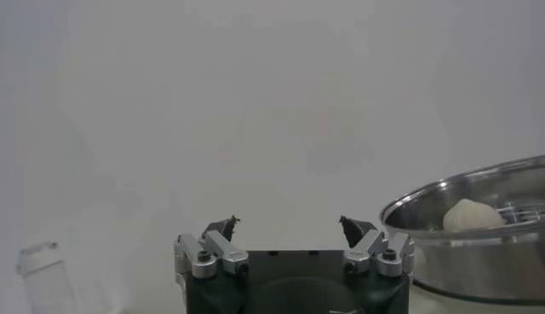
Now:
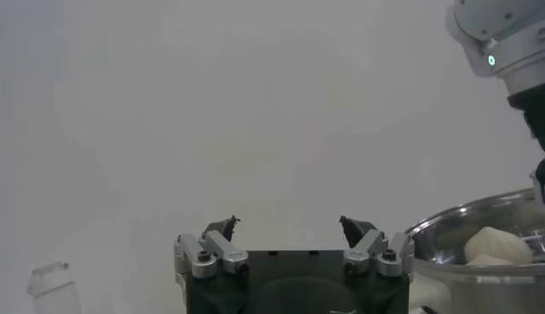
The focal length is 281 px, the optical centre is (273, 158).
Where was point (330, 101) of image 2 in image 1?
[317, 79]
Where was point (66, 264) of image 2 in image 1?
[55, 244]
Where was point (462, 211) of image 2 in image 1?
[443, 185]
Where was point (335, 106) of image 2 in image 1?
[322, 84]
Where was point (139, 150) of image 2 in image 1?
[124, 129]
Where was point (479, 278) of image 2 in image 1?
[452, 242]
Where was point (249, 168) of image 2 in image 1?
[236, 147]
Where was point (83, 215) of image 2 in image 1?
[69, 195]
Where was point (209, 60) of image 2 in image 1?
[194, 36]
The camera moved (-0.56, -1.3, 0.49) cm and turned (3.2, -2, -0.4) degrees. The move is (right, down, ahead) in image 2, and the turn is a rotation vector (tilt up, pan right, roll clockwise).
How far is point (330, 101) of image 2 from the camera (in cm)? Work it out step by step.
In image 1: (317, 79)
Lens distortion: small
With the camera's turn undone = (317, 79) rotated by (-3.2, 2, 0.4) degrees = (327, 96)
Disparity in y = 96 - 101 = -5 px, too small to triangulate
Estimated depth ≈ 64.9 cm
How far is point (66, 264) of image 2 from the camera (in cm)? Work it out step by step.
In image 1: (55, 244)
Lens distortion: small
With the camera's turn undone = (55, 244) rotated by (-3.2, 2, 0.4) degrees = (66, 257)
Disparity in y = 257 - 264 = -7 px, too small to triangulate
Estimated depth ≈ 58.5 cm
